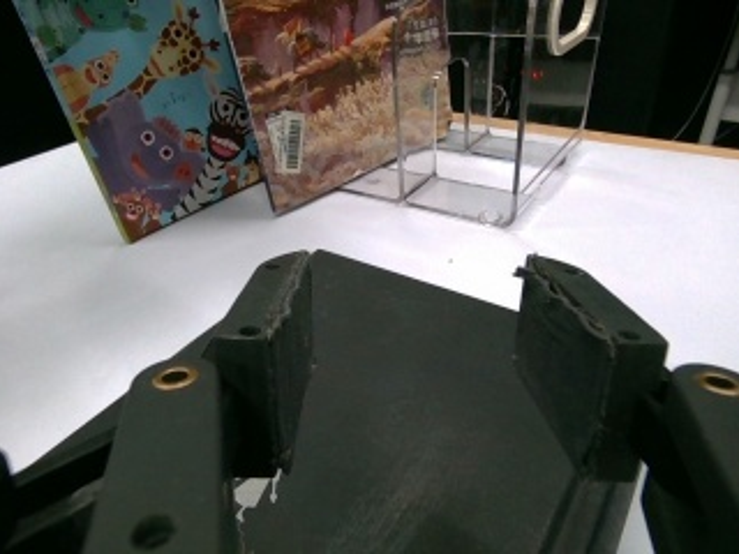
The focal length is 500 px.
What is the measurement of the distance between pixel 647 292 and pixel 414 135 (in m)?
0.18

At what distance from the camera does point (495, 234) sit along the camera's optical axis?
12.06 inches

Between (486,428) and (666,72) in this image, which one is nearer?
(486,428)

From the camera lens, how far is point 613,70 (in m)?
1.46

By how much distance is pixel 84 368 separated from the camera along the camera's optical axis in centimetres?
24.1

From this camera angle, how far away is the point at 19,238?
356 mm

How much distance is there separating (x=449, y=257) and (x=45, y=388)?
0.21 m

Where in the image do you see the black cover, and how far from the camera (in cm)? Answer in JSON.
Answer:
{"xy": [407, 405], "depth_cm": 15.6}

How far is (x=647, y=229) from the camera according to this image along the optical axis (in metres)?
0.29

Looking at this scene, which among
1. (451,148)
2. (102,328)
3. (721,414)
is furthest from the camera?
(451,148)

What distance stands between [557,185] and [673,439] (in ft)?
1.02

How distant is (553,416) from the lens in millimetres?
90

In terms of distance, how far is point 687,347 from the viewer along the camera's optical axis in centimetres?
21.6

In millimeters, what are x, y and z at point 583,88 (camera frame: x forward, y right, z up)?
(354, 152, 134)

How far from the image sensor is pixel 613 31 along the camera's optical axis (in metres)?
1.42

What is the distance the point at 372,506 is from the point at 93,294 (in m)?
0.23

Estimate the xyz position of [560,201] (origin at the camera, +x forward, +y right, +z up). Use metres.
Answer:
(0.332, 0.127, 0.050)

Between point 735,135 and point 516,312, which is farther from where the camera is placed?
point 735,135
